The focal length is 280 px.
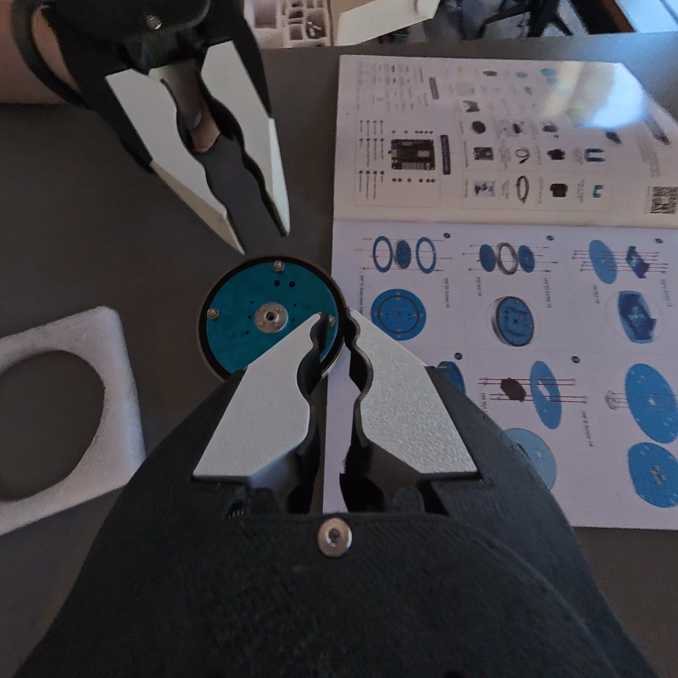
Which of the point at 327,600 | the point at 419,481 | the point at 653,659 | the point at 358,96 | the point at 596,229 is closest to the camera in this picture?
the point at 327,600

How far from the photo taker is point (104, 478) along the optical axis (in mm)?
160

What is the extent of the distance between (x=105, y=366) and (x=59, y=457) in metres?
0.061

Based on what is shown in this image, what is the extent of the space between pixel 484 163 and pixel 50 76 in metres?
0.336

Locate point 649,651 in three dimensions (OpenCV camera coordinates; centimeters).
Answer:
(16.2, 16.3, 14.8)

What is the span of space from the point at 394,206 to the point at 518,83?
0.635 ft

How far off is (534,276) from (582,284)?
3.5cm

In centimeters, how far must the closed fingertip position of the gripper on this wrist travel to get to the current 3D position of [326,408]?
6.7

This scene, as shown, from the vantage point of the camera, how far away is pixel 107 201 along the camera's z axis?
23.3 centimetres

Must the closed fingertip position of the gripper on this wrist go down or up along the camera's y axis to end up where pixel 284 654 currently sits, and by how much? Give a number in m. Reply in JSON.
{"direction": "down", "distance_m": 0.056}

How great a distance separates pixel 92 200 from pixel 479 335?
323 millimetres

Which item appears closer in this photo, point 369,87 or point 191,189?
point 191,189

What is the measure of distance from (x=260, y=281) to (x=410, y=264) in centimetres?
11.2

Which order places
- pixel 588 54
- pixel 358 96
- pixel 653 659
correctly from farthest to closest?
pixel 588 54 > pixel 358 96 > pixel 653 659

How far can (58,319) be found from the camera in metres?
0.189

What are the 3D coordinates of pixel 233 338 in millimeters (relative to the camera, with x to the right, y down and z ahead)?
(-64, -1, 173)

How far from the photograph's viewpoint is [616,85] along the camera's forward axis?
26.9 centimetres

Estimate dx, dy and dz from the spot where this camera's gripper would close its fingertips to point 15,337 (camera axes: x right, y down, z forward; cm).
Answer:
(-20.9, 1.2, 3.2)

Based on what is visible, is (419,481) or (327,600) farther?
(419,481)

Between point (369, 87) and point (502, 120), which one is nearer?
point (502, 120)

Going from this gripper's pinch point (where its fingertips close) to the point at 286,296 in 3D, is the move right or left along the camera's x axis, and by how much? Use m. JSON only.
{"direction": "left", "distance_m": 0.032}

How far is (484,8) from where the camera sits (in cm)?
226.6

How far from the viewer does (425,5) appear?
794 millimetres

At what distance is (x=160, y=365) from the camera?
0.634 feet

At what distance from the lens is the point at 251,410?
0.080 m

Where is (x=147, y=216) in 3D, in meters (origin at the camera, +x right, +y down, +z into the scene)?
(-0.155, -0.099, 0.229)

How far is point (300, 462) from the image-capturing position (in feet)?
0.232
